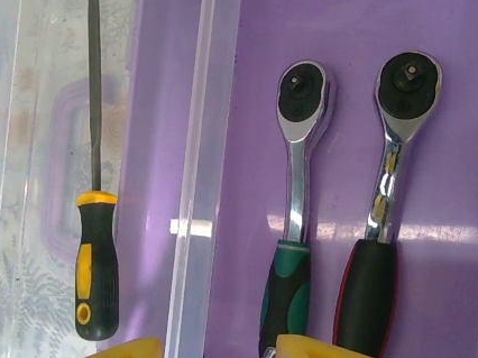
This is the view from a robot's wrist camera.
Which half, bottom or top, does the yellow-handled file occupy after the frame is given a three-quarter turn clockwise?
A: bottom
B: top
A
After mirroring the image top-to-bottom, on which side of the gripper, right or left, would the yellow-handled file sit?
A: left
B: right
A
